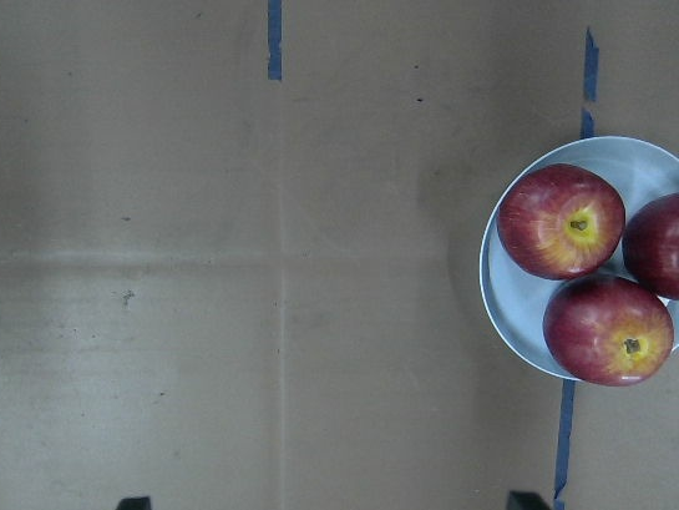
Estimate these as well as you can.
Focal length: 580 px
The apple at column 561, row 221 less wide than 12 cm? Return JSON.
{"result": true}
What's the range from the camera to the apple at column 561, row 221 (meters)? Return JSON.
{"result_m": 0.376}
